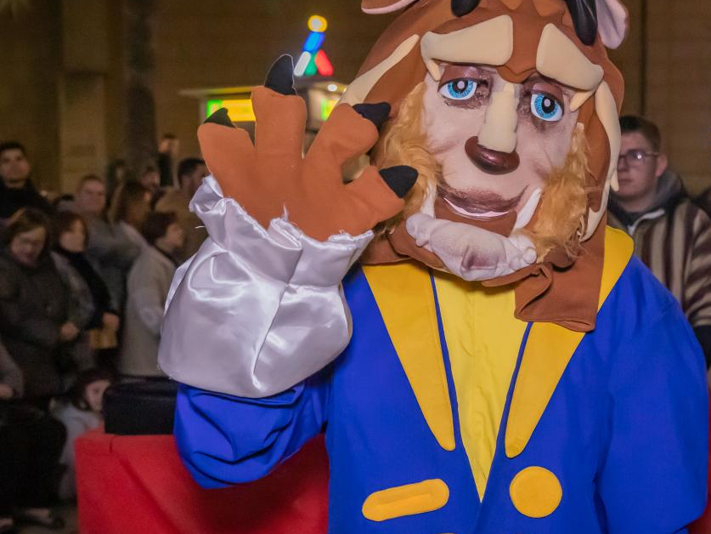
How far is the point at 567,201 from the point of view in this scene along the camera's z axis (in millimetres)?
2026

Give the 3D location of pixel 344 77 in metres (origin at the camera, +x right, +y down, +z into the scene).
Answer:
(-0.14, -2.55, 16.39)

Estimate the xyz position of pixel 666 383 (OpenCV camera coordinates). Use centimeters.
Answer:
(51, 19, 194)

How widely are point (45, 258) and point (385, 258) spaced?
5034 millimetres

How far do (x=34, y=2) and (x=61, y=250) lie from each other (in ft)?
32.5

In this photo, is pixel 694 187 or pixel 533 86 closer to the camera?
pixel 533 86

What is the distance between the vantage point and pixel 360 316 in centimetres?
197

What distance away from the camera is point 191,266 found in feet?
5.81

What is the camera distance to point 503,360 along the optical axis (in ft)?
6.35

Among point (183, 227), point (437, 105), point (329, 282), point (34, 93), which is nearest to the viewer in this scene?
point (329, 282)

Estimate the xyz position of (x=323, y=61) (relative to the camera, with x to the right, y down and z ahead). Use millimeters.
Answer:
(-391, -2552, 15174)

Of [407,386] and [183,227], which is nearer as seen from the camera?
[407,386]

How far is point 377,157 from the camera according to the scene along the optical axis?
2115 millimetres

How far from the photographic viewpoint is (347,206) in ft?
5.57

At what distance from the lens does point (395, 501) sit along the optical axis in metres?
1.87

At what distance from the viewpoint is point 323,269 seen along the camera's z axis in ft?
5.63

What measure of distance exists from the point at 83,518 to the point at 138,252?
500 cm

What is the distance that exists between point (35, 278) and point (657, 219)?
11.4 feet

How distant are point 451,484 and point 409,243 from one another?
0.40m

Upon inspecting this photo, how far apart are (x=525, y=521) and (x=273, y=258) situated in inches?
22.8

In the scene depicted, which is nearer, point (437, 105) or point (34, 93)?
point (437, 105)

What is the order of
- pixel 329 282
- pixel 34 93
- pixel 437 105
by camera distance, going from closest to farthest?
pixel 329 282 → pixel 437 105 → pixel 34 93

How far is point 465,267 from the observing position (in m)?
1.91
